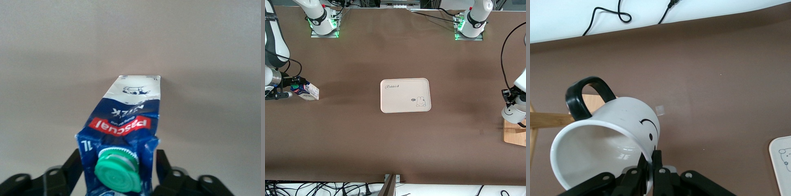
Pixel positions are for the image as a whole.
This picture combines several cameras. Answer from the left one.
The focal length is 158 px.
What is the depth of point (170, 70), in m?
0.270
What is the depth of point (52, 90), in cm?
31.6
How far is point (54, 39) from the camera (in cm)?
27.7
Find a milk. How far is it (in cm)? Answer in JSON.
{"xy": [127, 123], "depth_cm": 13.9}
